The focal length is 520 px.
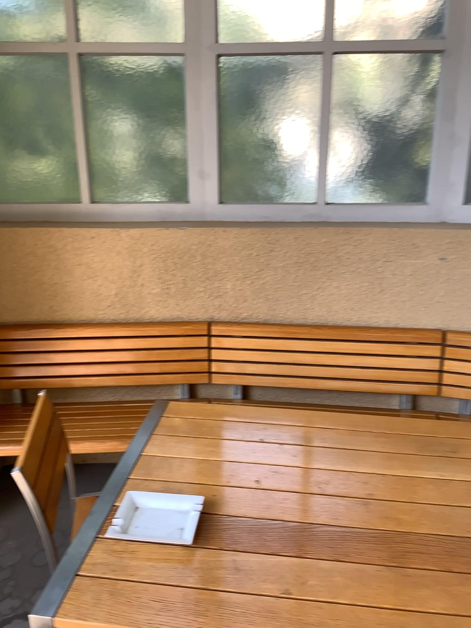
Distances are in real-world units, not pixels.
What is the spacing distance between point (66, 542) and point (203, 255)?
4.46 ft

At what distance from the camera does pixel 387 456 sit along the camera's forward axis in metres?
1.51

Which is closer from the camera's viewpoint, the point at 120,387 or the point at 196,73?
the point at 196,73

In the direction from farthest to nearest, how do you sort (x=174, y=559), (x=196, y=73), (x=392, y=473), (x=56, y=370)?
(x=56, y=370) → (x=196, y=73) → (x=392, y=473) → (x=174, y=559)

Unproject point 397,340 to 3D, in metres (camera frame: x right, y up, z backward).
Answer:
(0.74, -0.15, -2.39)

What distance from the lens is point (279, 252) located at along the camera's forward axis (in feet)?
7.97

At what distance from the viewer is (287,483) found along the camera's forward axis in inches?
54.8

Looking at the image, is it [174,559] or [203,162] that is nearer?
[174,559]

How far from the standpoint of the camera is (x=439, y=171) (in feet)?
7.72

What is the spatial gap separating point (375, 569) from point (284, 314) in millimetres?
1501

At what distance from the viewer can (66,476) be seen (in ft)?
8.40

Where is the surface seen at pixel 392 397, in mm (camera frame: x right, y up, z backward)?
(751, -429, -2484)

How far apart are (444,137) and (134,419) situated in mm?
1854

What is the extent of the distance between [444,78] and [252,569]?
7.00 ft

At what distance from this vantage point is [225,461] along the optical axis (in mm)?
1491

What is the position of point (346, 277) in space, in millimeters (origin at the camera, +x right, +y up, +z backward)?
(517, 139, -2428)

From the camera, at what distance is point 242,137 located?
247 centimetres

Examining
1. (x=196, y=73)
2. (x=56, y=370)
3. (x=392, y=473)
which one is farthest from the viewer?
(x=56, y=370)

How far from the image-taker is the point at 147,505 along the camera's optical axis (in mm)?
1281

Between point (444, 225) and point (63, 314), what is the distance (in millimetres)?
1814

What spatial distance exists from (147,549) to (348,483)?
0.55 metres

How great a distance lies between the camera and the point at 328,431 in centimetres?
165

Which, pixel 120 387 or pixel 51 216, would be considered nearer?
pixel 51 216
